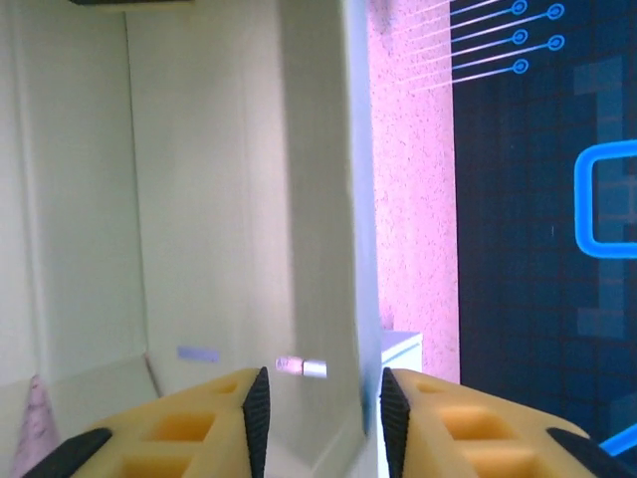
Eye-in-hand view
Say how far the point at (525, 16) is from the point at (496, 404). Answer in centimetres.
56.6 cm.

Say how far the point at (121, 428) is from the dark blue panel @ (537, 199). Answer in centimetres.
53.3 cm.

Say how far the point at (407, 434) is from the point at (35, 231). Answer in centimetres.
14.0 cm.

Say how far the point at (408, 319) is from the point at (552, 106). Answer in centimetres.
32.4 cm.

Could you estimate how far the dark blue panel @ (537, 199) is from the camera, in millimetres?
490 mm.

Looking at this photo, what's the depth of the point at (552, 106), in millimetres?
474 mm.

